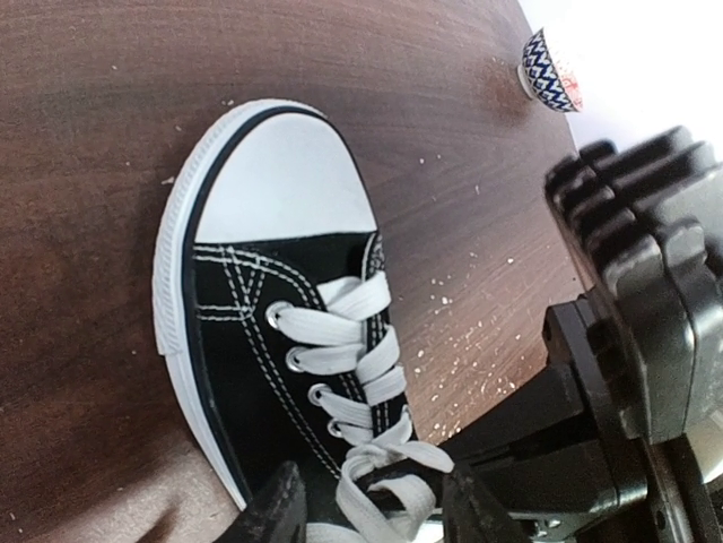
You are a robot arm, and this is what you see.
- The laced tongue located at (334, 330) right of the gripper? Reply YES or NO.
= NO
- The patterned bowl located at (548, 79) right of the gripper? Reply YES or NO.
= YES
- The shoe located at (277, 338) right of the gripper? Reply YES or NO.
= NO
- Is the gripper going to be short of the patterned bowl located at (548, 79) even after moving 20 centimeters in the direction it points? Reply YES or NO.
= YES
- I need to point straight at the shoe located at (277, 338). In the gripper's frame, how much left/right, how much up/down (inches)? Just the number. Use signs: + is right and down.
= [-1.2, -0.8]
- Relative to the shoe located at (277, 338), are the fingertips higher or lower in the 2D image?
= lower
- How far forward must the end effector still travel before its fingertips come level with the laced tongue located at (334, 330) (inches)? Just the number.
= 1.6
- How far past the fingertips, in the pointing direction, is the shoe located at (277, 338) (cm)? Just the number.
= 3.8
